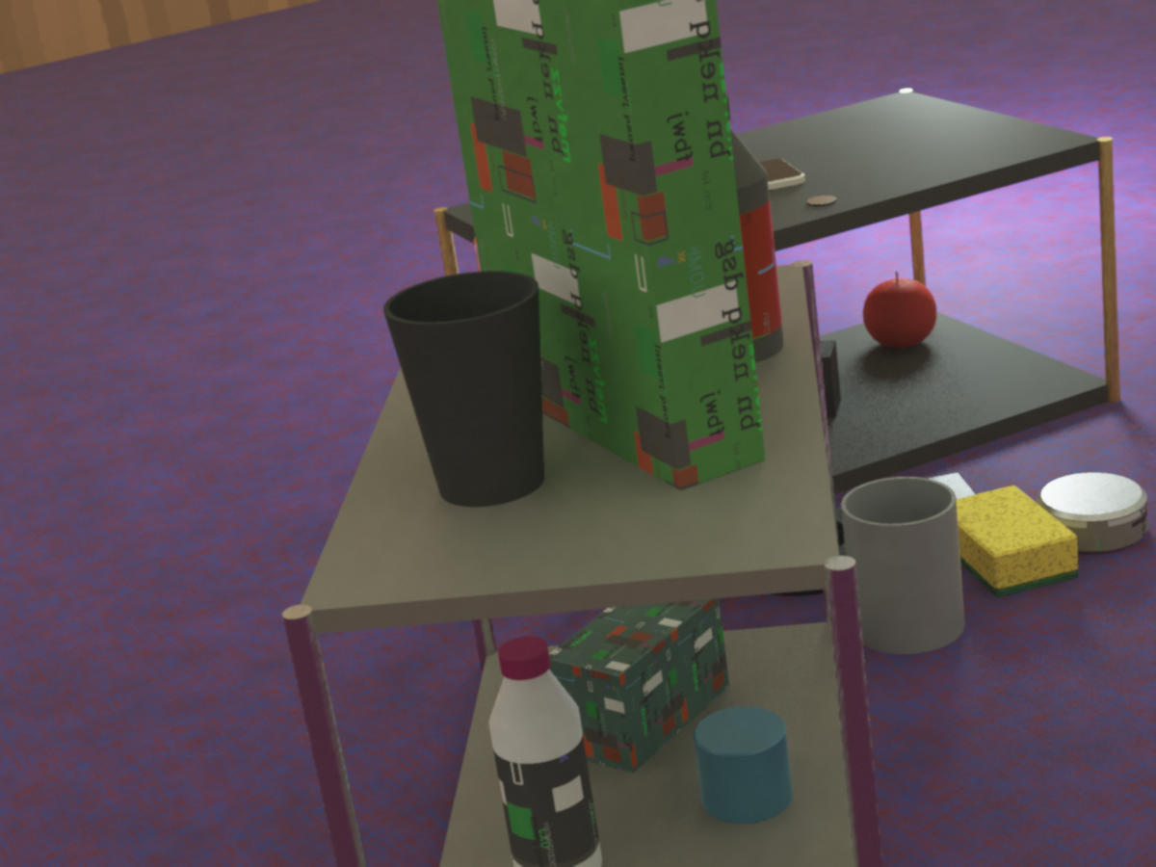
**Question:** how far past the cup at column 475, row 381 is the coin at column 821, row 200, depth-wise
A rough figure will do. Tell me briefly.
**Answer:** Close to 0.6m.

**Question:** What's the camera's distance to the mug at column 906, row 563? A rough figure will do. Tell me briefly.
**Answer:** Looks like 1.4m.

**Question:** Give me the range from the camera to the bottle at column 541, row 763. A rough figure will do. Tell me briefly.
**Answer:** 1.2m or so.

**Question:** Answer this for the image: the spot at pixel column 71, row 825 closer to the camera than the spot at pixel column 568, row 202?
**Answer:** No.

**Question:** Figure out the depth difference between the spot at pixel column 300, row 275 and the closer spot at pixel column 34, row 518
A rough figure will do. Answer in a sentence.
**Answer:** The spot at pixel column 300, row 275 is farther by 0.6m.

